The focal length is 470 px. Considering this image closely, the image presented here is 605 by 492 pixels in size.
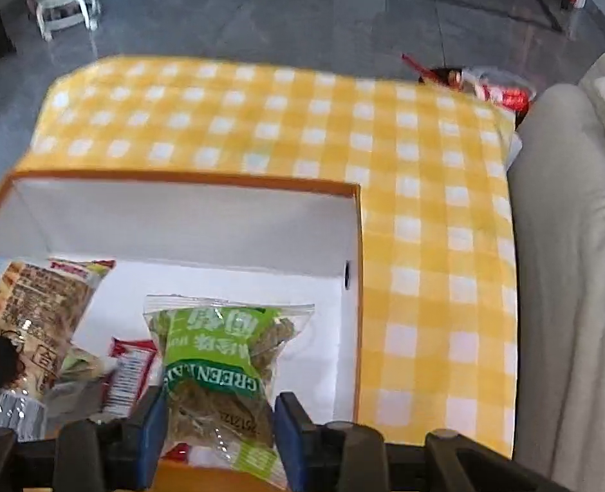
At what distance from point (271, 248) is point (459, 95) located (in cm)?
41.9

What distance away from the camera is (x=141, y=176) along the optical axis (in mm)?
356

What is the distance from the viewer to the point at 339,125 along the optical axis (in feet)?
1.911

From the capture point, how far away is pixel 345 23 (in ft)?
5.653

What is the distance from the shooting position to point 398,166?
0.542 meters

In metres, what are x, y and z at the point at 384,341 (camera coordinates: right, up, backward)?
(0.071, -0.079, -0.400)

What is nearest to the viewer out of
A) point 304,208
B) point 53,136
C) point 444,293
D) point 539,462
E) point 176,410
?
point 176,410

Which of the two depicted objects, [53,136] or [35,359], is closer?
[35,359]

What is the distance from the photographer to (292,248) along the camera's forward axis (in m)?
0.409

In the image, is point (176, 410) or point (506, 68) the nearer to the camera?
point (176, 410)

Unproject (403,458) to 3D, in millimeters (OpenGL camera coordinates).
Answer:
(20, -40, -85)

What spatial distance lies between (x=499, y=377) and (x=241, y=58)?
1385 millimetres

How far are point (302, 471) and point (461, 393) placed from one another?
0.316 meters

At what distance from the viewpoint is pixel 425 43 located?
65.32 inches

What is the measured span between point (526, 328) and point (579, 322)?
119 millimetres

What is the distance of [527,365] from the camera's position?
606 millimetres

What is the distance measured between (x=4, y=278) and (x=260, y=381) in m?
0.097

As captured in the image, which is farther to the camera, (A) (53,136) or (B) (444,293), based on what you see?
(A) (53,136)

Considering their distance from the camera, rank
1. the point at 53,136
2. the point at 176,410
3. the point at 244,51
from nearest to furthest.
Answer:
the point at 176,410, the point at 53,136, the point at 244,51

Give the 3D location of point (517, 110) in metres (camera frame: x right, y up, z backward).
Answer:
(0.439, 0.275, -0.882)

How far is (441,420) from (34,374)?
0.310 m

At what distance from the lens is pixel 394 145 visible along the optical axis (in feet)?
1.853

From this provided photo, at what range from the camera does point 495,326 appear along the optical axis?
1.356 feet
